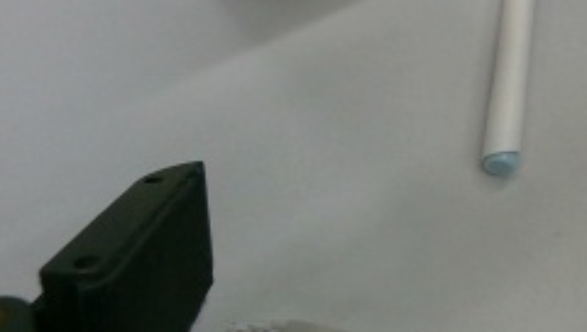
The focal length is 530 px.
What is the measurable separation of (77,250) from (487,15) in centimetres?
19.8

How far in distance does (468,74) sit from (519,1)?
1.85 inches

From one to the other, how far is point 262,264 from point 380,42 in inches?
4.01

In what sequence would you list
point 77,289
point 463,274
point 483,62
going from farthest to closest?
1. point 483,62
2. point 463,274
3. point 77,289

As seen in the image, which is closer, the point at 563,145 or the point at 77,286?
the point at 77,286

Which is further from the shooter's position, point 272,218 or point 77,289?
point 272,218

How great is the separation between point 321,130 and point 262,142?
2.1cm

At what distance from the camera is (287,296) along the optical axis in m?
0.161

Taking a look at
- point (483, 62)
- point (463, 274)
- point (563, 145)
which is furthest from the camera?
point (483, 62)

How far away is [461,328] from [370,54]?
109mm

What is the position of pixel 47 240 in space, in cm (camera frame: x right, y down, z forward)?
(-7.4, 2.3, 17.2)

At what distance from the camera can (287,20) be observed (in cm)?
21.7

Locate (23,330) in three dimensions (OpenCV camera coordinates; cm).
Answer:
(-3.0, 1.9, 6.5)

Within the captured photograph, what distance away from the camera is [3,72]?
0.205m

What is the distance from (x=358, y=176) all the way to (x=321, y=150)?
0.016 meters

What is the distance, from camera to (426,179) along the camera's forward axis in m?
0.180

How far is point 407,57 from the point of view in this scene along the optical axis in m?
0.207

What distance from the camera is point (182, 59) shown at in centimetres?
20.7

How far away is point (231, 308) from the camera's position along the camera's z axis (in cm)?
16.0

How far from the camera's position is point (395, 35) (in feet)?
0.697

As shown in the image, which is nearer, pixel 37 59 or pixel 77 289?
pixel 77 289

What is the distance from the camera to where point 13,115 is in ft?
0.639

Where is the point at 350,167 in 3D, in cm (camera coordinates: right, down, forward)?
(2.0, 0.0, 18.3)
